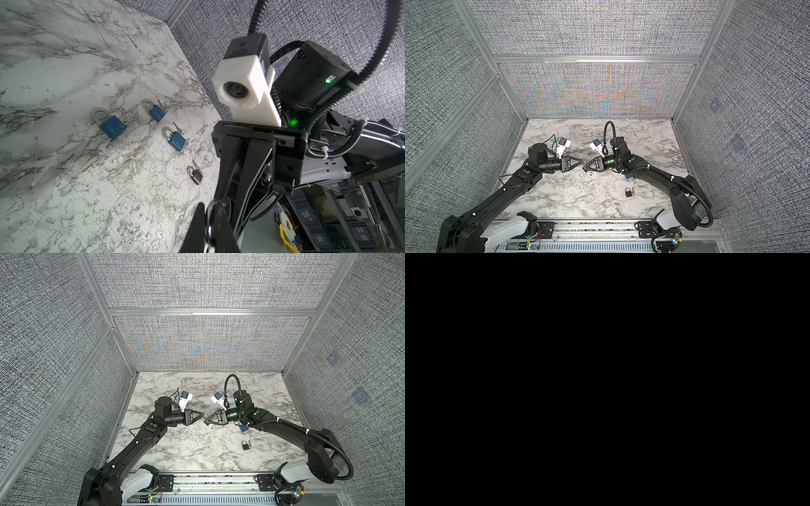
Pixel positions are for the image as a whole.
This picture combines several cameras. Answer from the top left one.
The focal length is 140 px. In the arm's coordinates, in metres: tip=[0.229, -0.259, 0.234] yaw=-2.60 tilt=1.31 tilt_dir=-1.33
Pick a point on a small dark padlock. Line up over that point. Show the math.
Small dark padlock: pixel (196, 176)
Where the gripper would land: (207, 211)
Error right in the picture ≈ 0.195 m (measured in the arm's xy plane; from this camera angle, the point appears left of the landing spot)
Error up in the picture ≈ 0.151 m
Picture right, in the arm's axes = (cos(yaw), sin(yaw)) = (cos(-2.60), sin(-2.60)) = (-0.857, -0.516)
Picture up, in the arm's axes = (-sin(yaw), cos(yaw)) = (0.516, -0.857)
Move = error right * picture right + error up * picture up = 0.195 * (-0.857, -0.516) + 0.151 * (0.516, -0.857) = (-0.089, -0.230) m
Goal = tip + move = (0.229, -0.259) + (-0.089, -0.230) = (0.140, -0.489) m
Distance to move = sqrt((-0.089)^2 + (-0.230)^2) = 0.247 m
Already lined up (within 0.02 m)? 0.247 >= 0.02, so no
